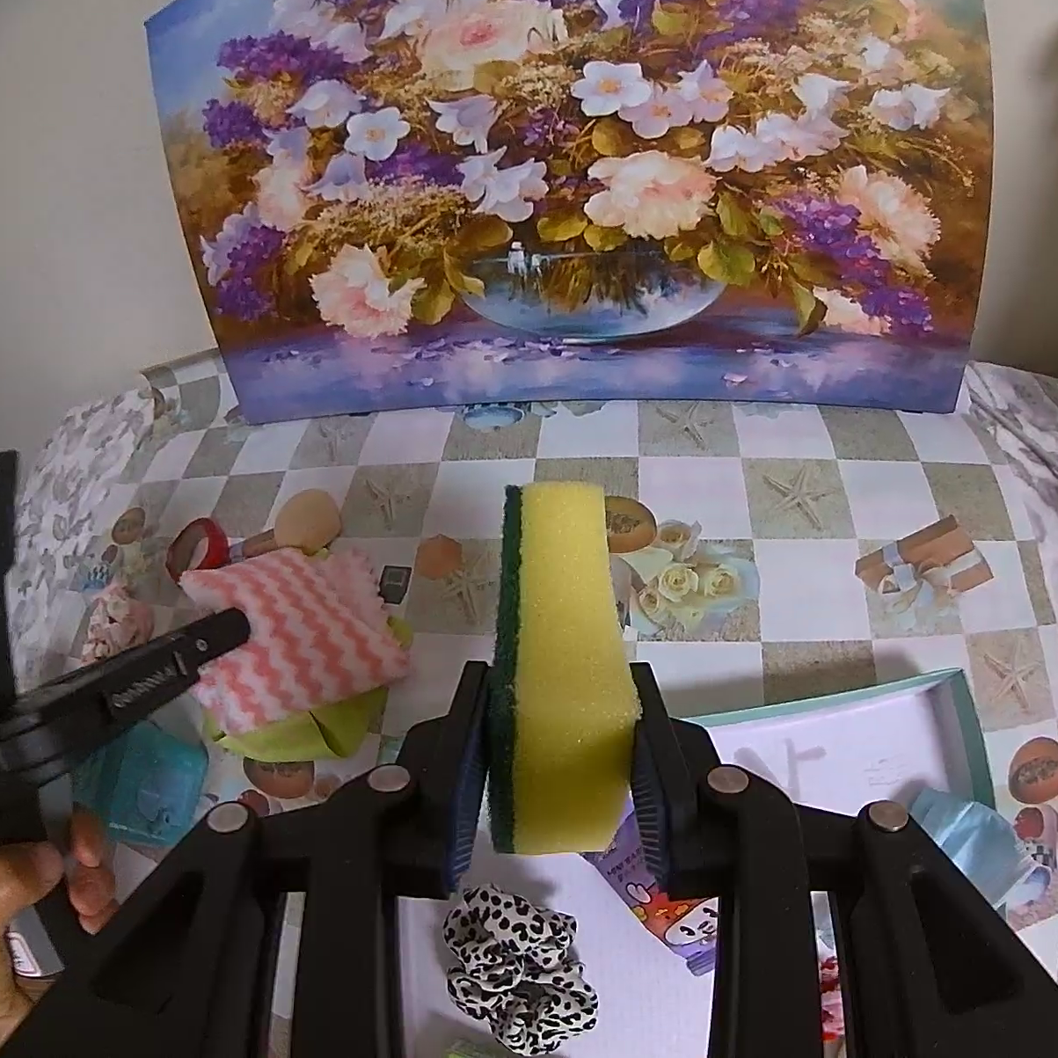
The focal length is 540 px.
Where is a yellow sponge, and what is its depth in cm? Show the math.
Location: (558, 663)
Opposite edges: (493, 668), (629, 668)
Apparent size = 629 - 493 = 136 px
Actual size: about 2.7 cm
Depth = focal length * actual size / apparent size = 540 * 2.7 / 136 = 10.7 cm
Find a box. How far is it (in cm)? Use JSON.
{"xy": [849, 751], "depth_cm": 22.5}
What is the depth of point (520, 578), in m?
0.125
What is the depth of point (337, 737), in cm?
26.6
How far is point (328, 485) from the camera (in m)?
0.371
